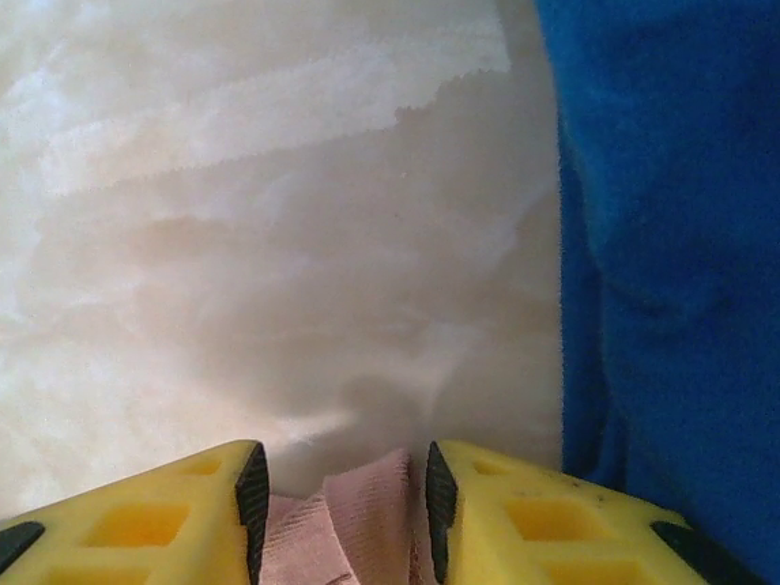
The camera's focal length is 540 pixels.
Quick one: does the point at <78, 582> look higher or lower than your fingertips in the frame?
lower
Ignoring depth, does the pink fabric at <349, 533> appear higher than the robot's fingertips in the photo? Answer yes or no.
no
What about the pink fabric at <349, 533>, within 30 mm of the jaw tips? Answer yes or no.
yes
